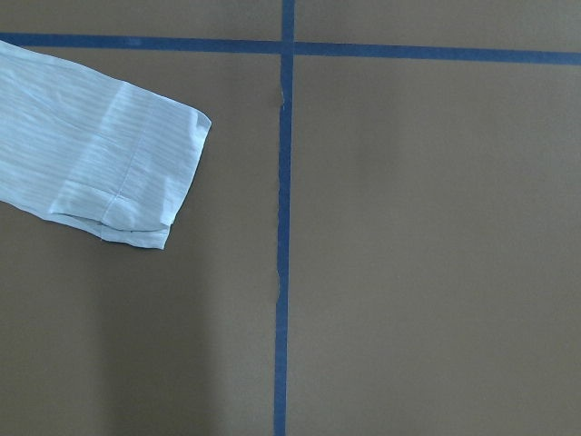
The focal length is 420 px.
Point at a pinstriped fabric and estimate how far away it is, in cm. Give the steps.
Pixel: (100, 152)
Edge pixels: (58, 222), (107, 76)
Apparent size = sqrt((107 - 58)^2 + (222 - 76)^2) = 154 px
Actual size ≈ 12.1 cm
Depth = focal length * actual size / apparent size = 420 * 12.1 / 154 = 33.0 cm
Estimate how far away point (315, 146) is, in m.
0.34
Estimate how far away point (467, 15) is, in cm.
34.0
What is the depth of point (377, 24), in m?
0.34
